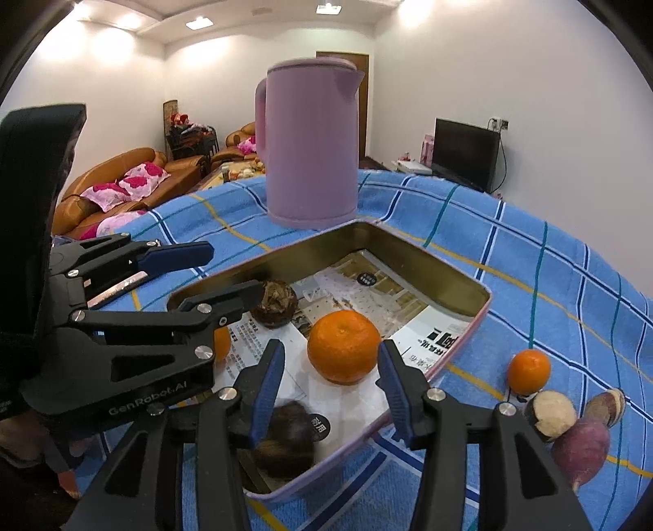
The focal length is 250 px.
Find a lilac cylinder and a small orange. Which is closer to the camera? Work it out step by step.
Lilac cylinder: at (307, 104), depth: about 23.7 cm
Small orange: at (343, 342), depth: about 14.3 cm
Compare the depths: 14.3 < 23.7
Closer: small orange
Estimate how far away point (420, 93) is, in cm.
201.2
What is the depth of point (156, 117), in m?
2.710
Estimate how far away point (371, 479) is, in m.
0.106
